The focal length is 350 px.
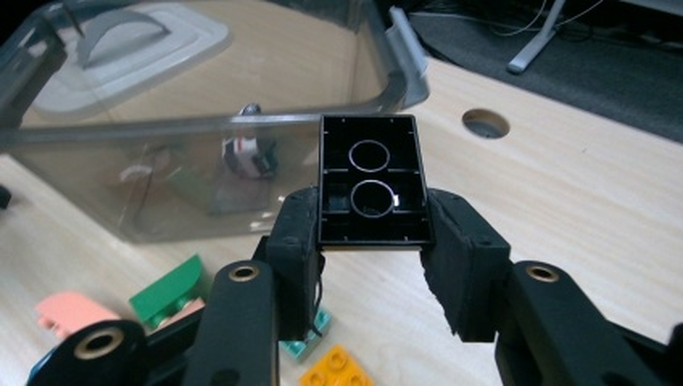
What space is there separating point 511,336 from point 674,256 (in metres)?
0.310

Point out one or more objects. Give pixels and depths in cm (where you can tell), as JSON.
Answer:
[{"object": "black brick", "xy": [371, 177], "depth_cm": 9.8}, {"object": "clear plastic bin", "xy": [200, 169]}]

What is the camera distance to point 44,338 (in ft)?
0.751

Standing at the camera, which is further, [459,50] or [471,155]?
[459,50]

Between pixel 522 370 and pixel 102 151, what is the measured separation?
0.203 m

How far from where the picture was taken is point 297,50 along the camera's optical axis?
0.991 ft

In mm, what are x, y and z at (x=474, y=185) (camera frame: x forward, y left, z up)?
(316, -120, 6)

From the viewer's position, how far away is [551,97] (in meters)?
1.477

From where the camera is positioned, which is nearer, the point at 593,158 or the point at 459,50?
the point at 593,158

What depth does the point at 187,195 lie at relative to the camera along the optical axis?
22.5 cm

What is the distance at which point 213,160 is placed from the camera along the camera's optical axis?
7.78 inches

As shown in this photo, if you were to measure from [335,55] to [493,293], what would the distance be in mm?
271

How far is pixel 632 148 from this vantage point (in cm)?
35.0

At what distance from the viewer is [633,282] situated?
260 mm

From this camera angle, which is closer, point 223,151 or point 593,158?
point 223,151

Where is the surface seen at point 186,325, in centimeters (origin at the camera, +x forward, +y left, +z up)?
(6.4, 2.8, -2.4)

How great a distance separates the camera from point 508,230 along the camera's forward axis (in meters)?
0.286

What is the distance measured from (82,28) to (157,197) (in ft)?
0.490
